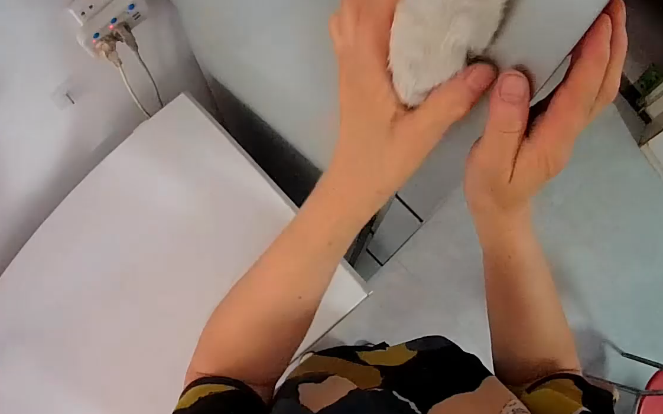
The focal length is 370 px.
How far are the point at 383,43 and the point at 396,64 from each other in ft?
0.043

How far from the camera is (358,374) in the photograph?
36.5 centimetres

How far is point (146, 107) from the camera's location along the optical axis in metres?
0.673

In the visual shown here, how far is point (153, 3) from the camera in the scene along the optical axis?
0.510 metres

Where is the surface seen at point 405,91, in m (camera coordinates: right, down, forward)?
(0.041, -0.065, 0.194)

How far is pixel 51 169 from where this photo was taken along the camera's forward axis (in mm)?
574

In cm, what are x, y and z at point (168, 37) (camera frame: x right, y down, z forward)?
(-30.4, -34.2, 60.2)

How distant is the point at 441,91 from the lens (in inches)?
7.33

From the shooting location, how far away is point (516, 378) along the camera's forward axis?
0.936 ft

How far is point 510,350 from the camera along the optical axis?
0.290 meters

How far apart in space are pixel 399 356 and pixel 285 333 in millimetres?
180

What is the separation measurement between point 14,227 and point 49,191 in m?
0.107

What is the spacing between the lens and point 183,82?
705mm

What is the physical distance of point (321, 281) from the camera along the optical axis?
0.272 meters

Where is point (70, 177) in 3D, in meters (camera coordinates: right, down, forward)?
(-0.558, -0.087, 0.640)
